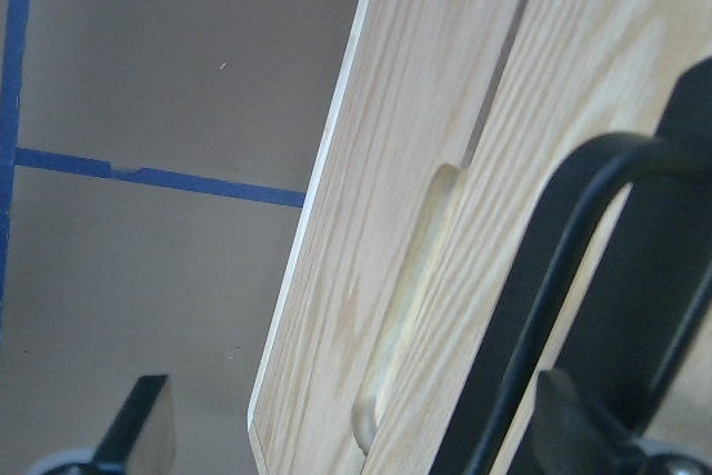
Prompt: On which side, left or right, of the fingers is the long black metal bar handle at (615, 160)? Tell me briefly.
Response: I'm going with right.

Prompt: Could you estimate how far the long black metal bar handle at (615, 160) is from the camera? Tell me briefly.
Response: Its depth is about 11.8 centimeters.

